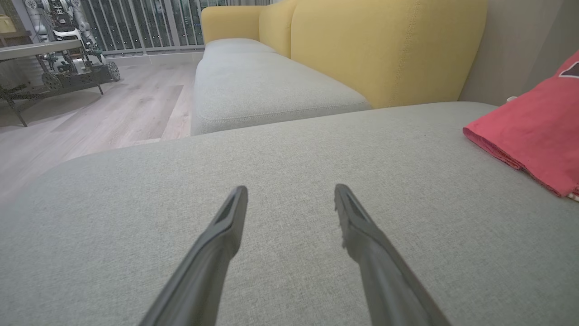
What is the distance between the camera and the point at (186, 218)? roughly 22.8 cm
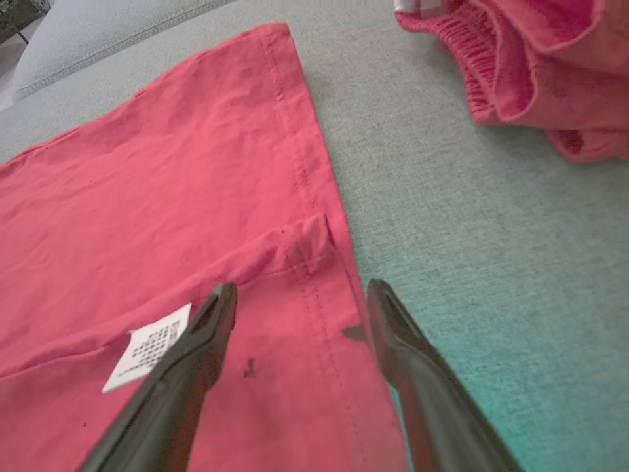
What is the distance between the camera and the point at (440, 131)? roughly 14.6 cm
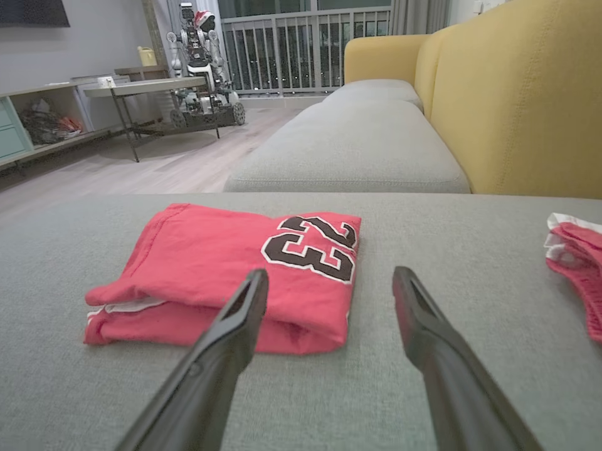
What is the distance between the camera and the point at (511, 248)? roughly 29.8 cm
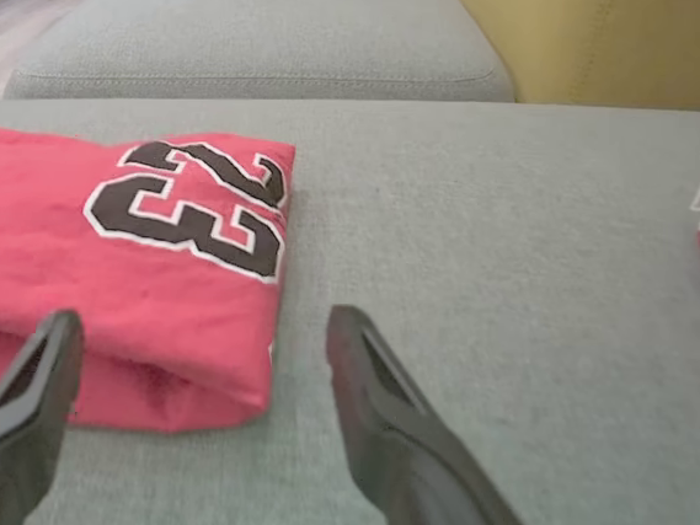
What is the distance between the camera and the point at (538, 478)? roughly 20.7 cm
